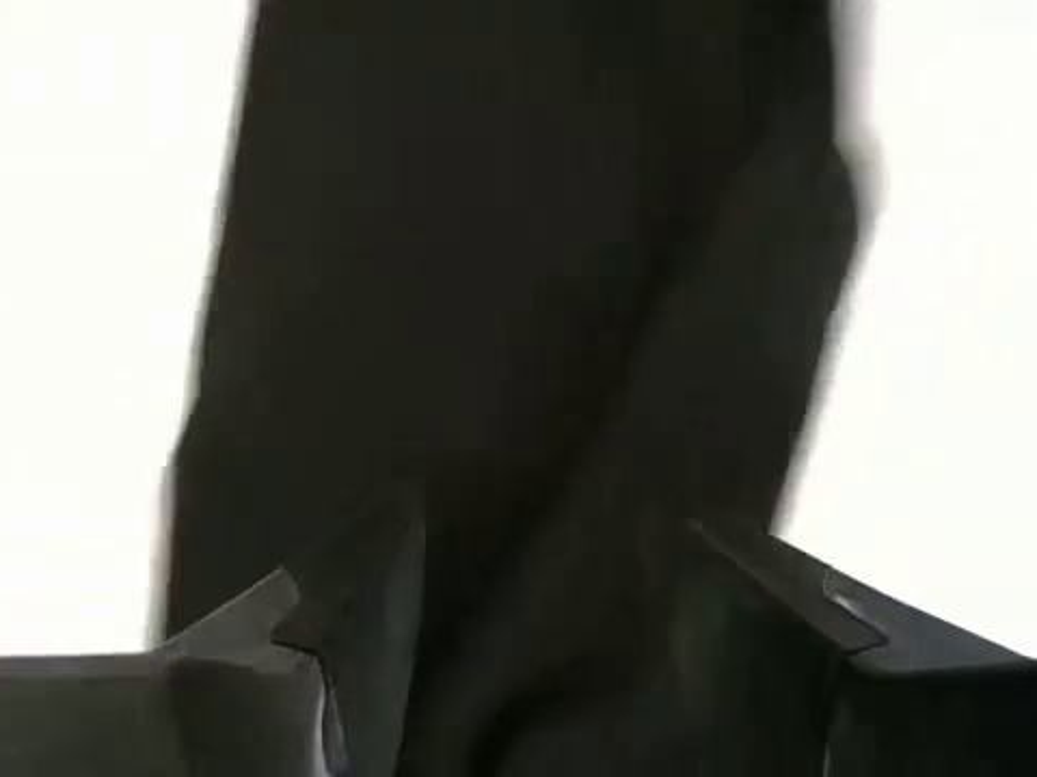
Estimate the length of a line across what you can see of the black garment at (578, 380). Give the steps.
Real size: about 19.0 cm
Opposite edges: (208, 312), (801, 421)
Apparent size = sqrt((801 - 208)^2 + (421 - 312)^2) = 603 px
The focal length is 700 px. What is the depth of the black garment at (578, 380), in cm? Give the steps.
Depth = focal length * real size / apparent size = 700 * 19.0 / 603 = 22.1 cm
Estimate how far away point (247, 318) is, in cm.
22.2
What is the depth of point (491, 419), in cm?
21.7
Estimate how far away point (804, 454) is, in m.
0.219
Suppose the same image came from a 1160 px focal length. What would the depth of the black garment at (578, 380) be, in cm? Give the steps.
Depth = focal length * real size / apparent size = 1160 * 19.0 / 603 = 36.6 cm
